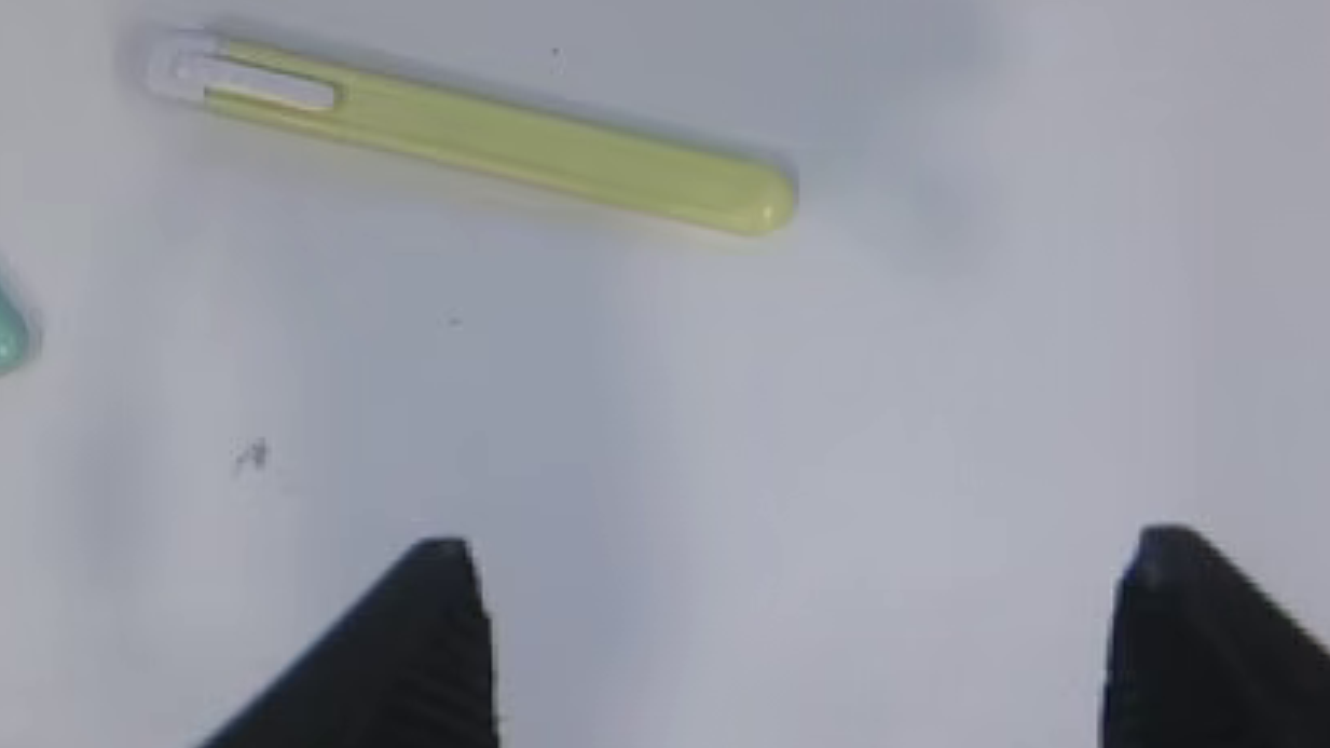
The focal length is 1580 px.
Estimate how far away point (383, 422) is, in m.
0.326
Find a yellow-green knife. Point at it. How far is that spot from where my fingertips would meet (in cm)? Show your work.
Where the fingertips would meet: at (790, 579), depth ≈ 12.1 cm
Yellow-green knife: at (629, 170), depth ≈ 31.8 cm
Forward = object depth - fingertip depth = 31.8 - 12.1 = 19.7 cm
Right of the fingertips ≈ -3.4 cm
Down from the fingertips ≈ -4.1 cm
Distance = √(forward² + right² + down²) = √(19.7² + (-3.4)² + (-4.1)²) = 20.4 cm
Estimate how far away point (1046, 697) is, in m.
0.328
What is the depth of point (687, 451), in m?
0.326
